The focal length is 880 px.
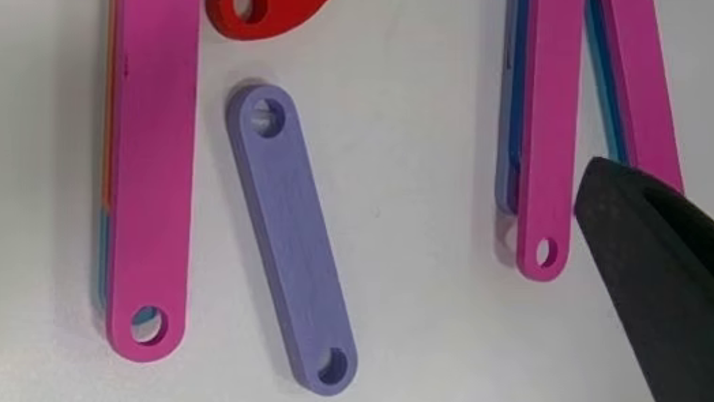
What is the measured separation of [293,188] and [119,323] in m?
0.059

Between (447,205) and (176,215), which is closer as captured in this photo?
(176,215)

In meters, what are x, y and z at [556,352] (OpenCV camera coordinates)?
(0.064, 0.050, 0.310)

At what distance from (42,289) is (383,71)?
0.374 feet

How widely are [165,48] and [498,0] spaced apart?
0.118 meters

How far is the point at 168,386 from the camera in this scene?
0.722ft

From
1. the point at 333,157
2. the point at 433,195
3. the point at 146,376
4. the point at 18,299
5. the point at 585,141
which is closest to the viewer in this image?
the point at 18,299

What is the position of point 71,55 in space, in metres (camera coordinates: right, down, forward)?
(-0.066, -0.034, 0.197)

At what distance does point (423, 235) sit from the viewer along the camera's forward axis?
27.0cm

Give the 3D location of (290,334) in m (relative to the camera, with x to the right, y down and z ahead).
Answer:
(-0.018, 0.036, 0.236)

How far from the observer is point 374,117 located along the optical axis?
254 millimetres

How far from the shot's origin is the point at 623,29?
11.80 inches

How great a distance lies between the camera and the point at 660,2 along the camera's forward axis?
0.327 metres

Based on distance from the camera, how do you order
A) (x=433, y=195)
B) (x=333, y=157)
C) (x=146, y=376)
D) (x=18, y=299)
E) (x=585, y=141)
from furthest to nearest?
(x=585, y=141) > (x=433, y=195) > (x=333, y=157) > (x=146, y=376) > (x=18, y=299)

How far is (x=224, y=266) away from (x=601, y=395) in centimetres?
16.1

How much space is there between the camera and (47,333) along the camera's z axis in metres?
0.199

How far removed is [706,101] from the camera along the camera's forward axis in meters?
0.347

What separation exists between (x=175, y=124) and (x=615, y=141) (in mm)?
171

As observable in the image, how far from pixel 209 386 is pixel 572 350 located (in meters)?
0.140

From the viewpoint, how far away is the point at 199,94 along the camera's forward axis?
219mm

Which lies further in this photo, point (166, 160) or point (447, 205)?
point (447, 205)

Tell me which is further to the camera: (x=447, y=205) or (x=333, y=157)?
(x=447, y=205)

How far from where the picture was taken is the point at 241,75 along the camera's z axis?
22.7cm
